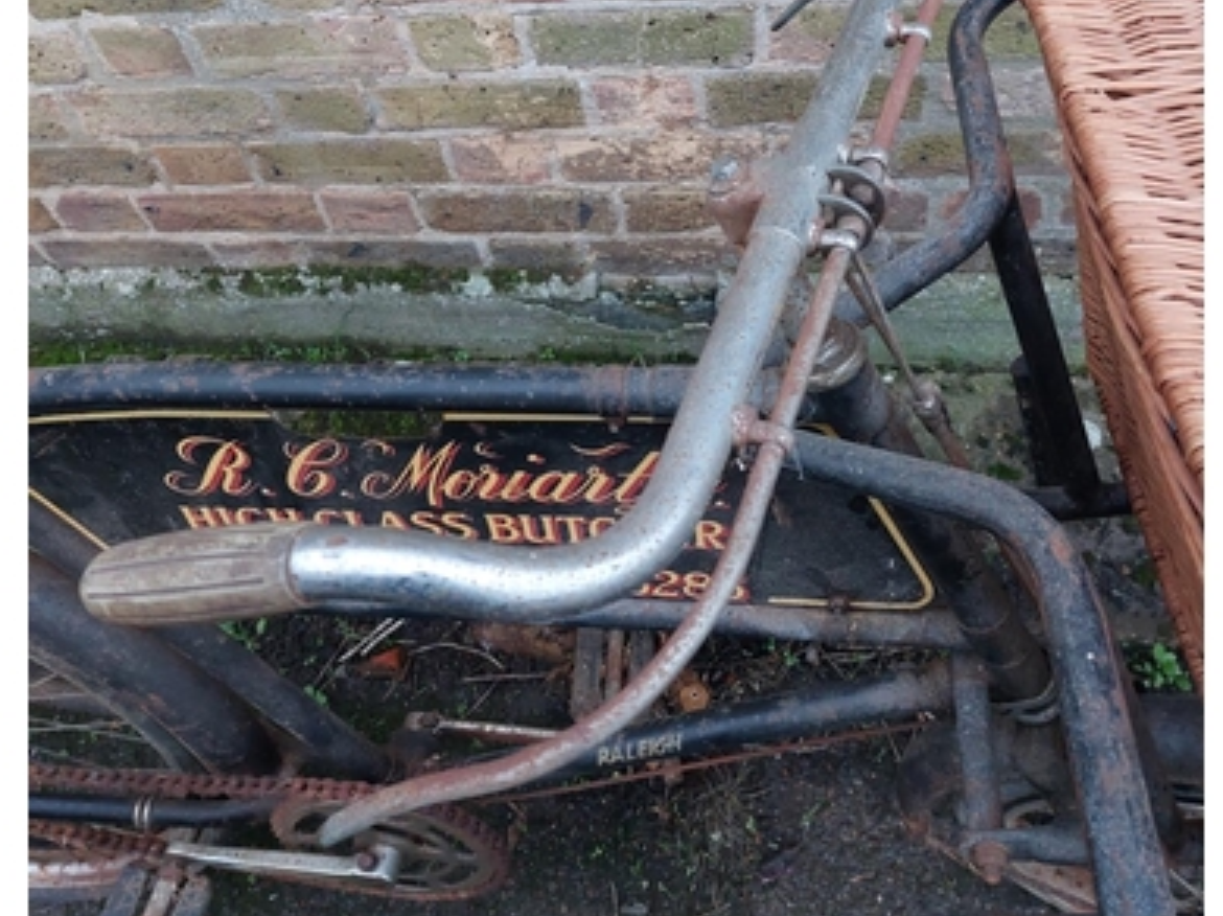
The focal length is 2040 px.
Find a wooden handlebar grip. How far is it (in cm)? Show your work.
Location: (192, 578)
Edges: (79, 588), (290, 572)
Size in the image = √((290 - 79)² + (588 - 572)²) = 212 px
Physical size ≈ 10.4 cm
Distance from the camera = focal length · physical size / size in the image = 2040 · 10.4 / 212 = 100.1 cm
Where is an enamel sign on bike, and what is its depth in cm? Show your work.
Location: (459, 494)
Edges: (32, 450), (904, 544)
Size in the image = √((904 - 32)² + (544 - 450)²) = 877 px
Physical size ≈ 64.6 cm
Distance from the camera = focal length · physical size / size in the image = 2040 · 64.6 / 877 = 150.3 cm
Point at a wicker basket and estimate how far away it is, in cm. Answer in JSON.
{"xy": [1139, 230], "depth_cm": 124.5}
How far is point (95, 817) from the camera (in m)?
1.77
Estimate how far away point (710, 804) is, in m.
1.93
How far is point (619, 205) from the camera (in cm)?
215.0
